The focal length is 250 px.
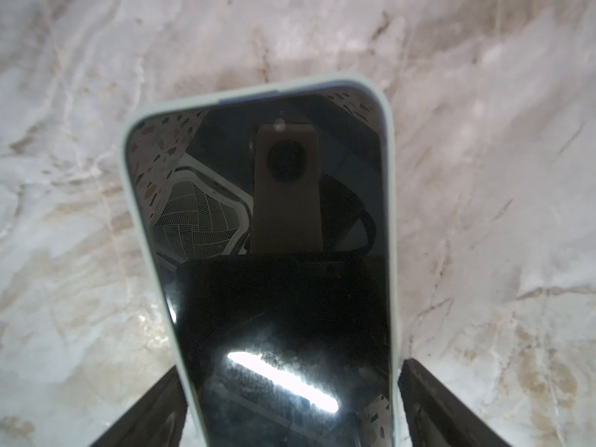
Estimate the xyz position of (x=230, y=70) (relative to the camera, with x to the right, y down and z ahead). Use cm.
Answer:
(-2.0, -4.1, 7.5)

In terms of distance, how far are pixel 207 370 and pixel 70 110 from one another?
3.37 inches

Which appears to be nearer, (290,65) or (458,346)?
(290,65)

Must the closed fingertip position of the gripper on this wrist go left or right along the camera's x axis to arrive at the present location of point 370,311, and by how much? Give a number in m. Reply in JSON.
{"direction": "right", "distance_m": 0.026}

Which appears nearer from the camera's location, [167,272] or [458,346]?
[167,272]

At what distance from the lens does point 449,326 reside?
0.096 meters

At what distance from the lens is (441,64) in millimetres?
79

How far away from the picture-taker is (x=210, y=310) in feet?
0.257

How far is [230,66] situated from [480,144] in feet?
0.269

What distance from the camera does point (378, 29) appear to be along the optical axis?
7.6 cm

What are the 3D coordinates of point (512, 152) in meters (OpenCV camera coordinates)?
(0.071, -0.022, 0.085)

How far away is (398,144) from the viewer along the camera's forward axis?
0.270ft

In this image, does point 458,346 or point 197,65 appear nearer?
point 197,65

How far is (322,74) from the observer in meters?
0.077

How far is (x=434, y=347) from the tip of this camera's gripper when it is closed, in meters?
0.057

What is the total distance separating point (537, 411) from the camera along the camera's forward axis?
0.107 metres

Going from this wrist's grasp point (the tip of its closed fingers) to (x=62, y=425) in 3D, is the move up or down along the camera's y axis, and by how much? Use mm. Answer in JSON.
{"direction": "down", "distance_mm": 20}

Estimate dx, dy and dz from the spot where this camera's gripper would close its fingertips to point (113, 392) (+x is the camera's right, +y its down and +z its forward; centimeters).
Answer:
(-7.0, 0.6, 0.2)

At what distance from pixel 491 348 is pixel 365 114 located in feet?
0.324

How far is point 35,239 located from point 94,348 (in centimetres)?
4.1

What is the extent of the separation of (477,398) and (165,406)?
0.121 m

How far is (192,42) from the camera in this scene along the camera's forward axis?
7.3 cm

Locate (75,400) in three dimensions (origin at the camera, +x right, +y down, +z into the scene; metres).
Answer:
(-0.087, 0.065, 0.094)

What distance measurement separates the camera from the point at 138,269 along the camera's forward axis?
85 mm
